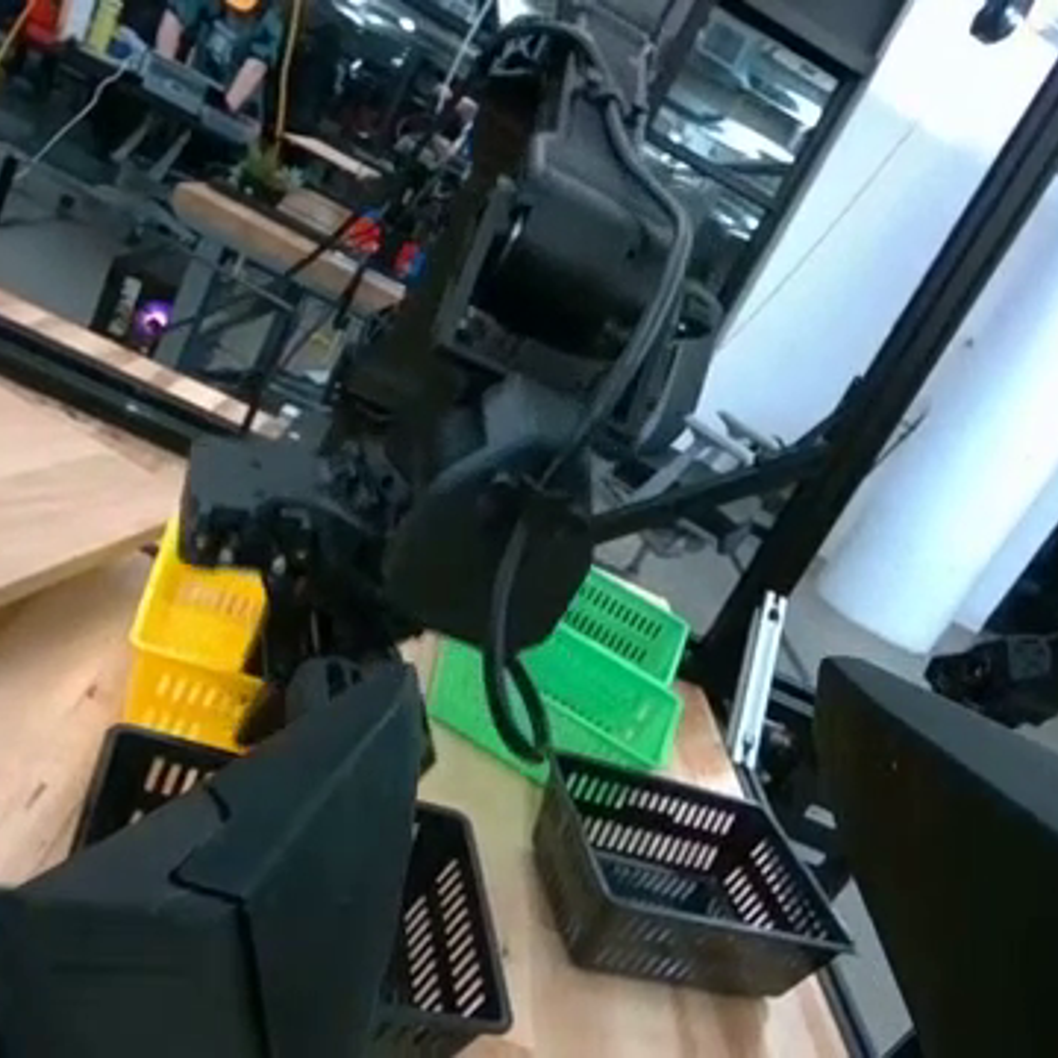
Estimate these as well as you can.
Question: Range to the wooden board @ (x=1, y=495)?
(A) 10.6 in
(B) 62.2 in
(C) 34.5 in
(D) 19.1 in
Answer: (D) 19.1 in

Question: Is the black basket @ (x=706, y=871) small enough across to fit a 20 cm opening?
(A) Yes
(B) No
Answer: (A) Yes

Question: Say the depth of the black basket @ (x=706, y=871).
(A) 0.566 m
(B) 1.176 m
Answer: (A) 0.566 m

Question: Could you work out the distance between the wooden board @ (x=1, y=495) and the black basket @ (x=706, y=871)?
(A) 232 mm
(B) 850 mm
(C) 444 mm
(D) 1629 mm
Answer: (C) 444 mm

